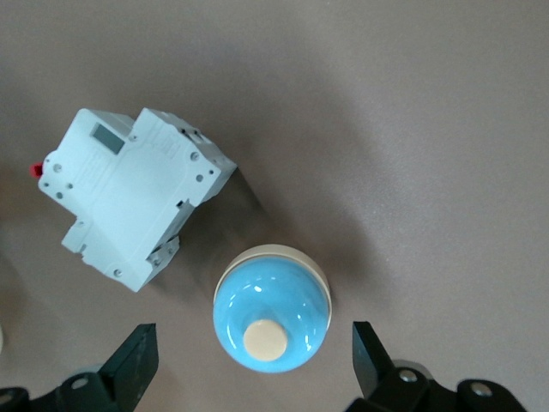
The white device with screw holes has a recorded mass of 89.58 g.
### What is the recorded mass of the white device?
89.58 g.

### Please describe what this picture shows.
The picture shows a white device resembling a circuit breaker and a shiny blue domed object resembling a desk bell on a plain greyish surface, with black gripper fingers at the lower edge.

### How far is the surface at (312, 102) from me, looking through this camera, in inches? No need to be exact.
7in.

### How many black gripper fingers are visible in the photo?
Two gripper fingers.

### Who is nearer to the camera, the bell located at (272, 318) or the surface at (303, 367)?
The bell located at (272, 318).

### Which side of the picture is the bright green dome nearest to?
The dome is blue rather than green, and it is nearest to the bottom of the picture.

### Determine the distance from the bell located at (272, 318) to the surface at (312, 102). [inches] No need to be exact.
4in.

